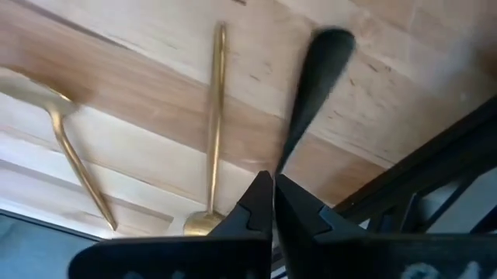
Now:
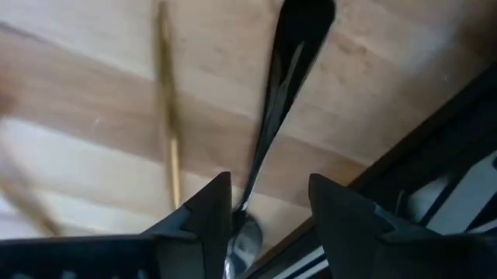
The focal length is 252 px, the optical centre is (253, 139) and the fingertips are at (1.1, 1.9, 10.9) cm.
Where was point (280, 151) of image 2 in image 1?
[306, 150]
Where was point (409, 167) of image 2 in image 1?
[423, 172]
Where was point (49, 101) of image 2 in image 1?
[120, 94]
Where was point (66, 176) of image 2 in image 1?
[123, 157]
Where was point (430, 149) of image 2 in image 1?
[443, 158]
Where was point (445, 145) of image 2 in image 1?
[457, 156]
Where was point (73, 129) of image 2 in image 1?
[135, 118]
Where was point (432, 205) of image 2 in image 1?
[440, 207]
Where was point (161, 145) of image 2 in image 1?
[206, 136]
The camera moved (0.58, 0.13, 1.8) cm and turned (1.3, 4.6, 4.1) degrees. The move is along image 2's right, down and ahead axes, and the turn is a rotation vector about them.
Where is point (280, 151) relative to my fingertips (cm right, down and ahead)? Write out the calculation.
Match in image 1: (306, 150)
Lens distortion: small
Corrected for the turn = (306, 150) rotated by (-1.3, -4.6, -4.1) degrees = (286, 152)
Disparity in x = 286 - 280 = 6 px, too small to triangulate
Estimated depth ≈ 11.6 cm
Right of the camera = (x - centre x) · depth / focal length = (280 - 253) · 11.6 / 252 = 1.2 cm
Down from the camera = (y - centre y) · depth / focal length = (151 - 139) · 11.6 / 252 = 0.6 cm
Offset = (right, down, depth) - fingertips = (1.2, 0.6, 11.6) - (1.1, 1.9, 10.9) = (0.1, -1.3, 0.7) cm
Would closing now pinch that exact spot? maybe
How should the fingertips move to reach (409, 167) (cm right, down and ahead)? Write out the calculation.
Match in image 1: (423, 172)
Lens distortion: small, but the point shifts too little to triangulate reliably
Estimated depth ≈ 10.3 cm
Right of the camera = (x - centre x) · depth / focal length = (409 - 253) · 10.3 / 252 = 6.4 cm
Down from the camera = (y - centre y) · depth / focal length = (167 - 139) · 10.3 / 252 = 1.1 cm
Offset = (right, down, depth) - fingertips = (6.4, 1.1, 10.3) - (1.1, 1.9, 10.9) = (5.3, -0.8, -0.6) cm
Would closing now pinch that exact spot? no
